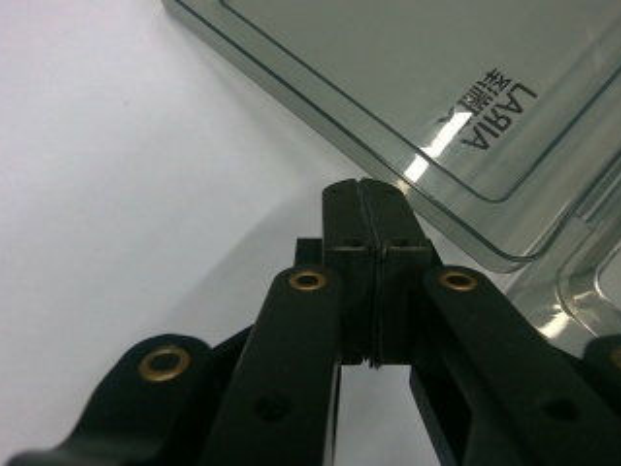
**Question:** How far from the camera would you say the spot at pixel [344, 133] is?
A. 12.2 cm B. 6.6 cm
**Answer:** A

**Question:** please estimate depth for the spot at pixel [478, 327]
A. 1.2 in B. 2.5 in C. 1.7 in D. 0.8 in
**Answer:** B

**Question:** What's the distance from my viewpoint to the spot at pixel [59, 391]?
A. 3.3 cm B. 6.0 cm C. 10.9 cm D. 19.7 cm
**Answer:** C

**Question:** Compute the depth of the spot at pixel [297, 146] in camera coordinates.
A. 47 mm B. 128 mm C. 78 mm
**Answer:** B

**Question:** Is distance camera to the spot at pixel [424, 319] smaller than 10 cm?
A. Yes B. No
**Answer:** A

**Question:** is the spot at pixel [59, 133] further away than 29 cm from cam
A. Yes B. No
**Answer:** B

